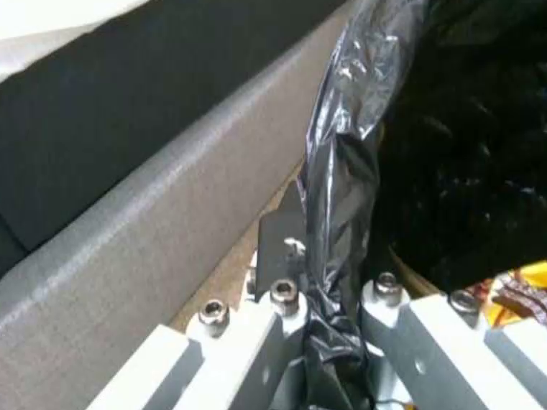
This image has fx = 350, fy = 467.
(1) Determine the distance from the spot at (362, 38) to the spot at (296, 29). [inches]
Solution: 16.8 in.
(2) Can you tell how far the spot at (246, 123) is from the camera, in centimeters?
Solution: 47.4 cm.
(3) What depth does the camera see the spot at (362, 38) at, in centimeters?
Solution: 10.2 cm.
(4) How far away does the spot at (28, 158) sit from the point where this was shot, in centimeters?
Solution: 31.0 cm.
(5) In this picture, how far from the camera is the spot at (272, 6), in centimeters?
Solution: 45.3 cm.
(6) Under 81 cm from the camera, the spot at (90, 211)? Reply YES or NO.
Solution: YES.
